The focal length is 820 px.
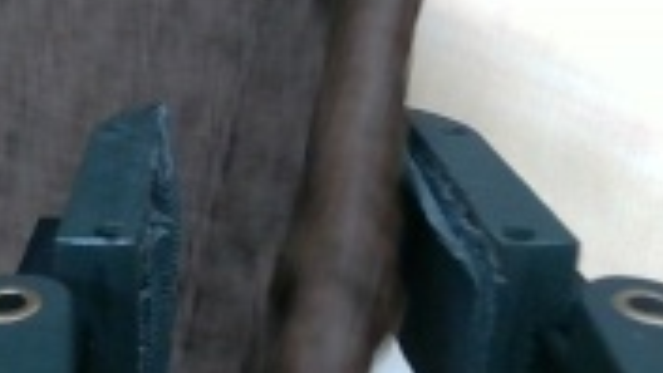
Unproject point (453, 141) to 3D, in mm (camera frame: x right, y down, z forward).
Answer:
(14, -5, 98)

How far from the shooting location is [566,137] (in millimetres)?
242

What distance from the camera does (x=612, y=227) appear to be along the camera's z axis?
0.23 meters

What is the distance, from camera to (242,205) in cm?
20.6

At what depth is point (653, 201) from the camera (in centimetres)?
23.5

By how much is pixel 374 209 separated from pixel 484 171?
1.3cm

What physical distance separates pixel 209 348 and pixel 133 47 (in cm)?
9.0

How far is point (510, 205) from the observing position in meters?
0.08

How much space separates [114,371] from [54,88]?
6.10 inches

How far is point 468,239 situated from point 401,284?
1.2 cm

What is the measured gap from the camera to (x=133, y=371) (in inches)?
3.08

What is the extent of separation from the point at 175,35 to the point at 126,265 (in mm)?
165

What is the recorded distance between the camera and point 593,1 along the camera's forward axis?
27.2 centimetres

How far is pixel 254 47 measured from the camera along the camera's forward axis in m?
0.23

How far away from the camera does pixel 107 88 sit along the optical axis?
21.8 cm

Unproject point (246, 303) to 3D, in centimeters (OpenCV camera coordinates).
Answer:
(-2.0, 2.7, 19.4)

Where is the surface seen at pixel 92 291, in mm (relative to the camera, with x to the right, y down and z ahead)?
(-22, 10, 75)
